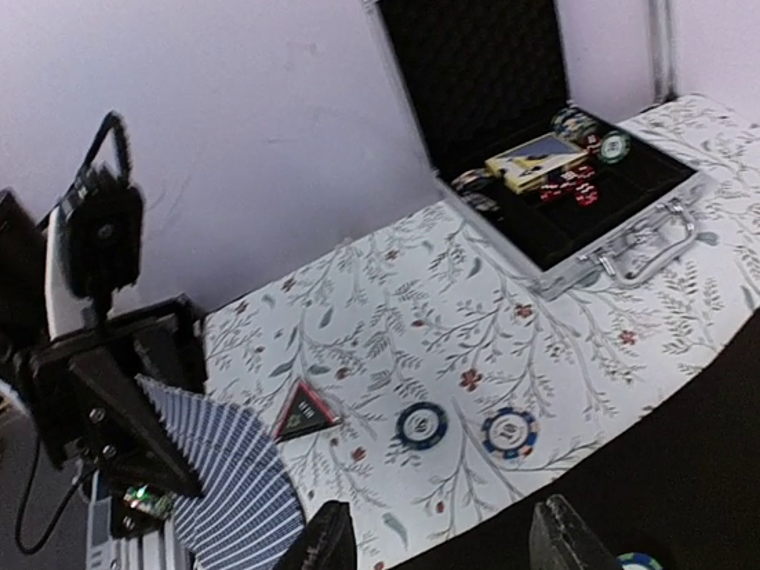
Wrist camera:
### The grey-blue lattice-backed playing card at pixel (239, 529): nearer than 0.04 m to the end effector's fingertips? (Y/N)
N.

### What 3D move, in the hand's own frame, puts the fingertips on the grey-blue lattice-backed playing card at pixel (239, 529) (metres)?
0.066 left; 0.043 down; 0.021 forward

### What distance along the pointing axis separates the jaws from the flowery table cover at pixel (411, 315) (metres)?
0.306

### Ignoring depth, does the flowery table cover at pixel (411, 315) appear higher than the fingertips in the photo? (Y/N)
Y.

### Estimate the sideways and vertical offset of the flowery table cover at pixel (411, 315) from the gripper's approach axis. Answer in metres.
0.022 left; 0.123 down

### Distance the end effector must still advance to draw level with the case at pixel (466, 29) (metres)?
0.428

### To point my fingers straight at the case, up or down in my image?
up

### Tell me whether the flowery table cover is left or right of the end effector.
left

